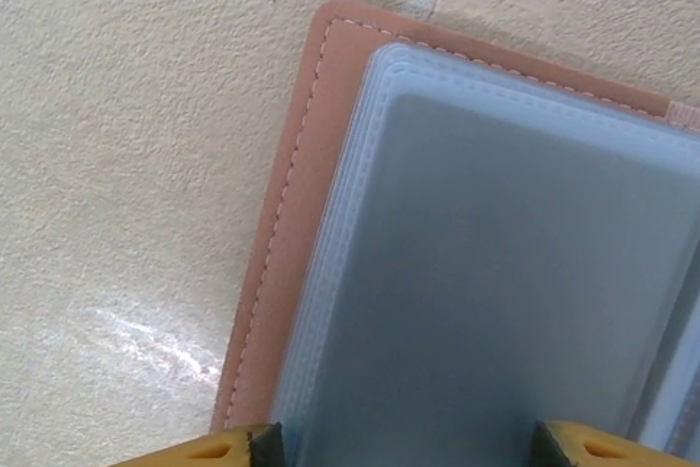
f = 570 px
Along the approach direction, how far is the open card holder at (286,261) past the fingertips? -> 2.1 cm.
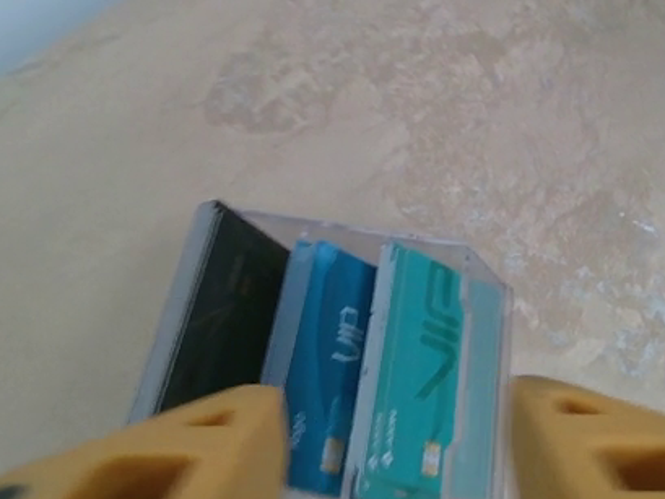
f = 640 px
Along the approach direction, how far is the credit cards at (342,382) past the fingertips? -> 10.9 cm.
